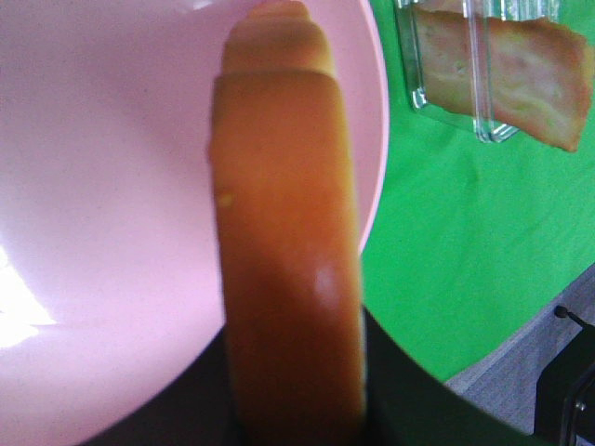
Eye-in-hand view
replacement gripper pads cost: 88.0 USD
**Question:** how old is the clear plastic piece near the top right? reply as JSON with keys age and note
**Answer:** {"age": null, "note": "can't tell its age from the photo"}

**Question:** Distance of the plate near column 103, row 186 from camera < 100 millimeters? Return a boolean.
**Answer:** false

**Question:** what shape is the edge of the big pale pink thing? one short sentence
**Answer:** Its edge is curved, like part of a circle.

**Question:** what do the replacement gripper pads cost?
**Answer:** 88.0 USD

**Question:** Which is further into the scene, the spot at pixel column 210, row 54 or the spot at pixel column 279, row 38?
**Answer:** the spot at pixel column 210, row 54

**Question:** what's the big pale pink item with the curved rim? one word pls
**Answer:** Plate

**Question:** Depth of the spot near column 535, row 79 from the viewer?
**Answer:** 167 millimeters

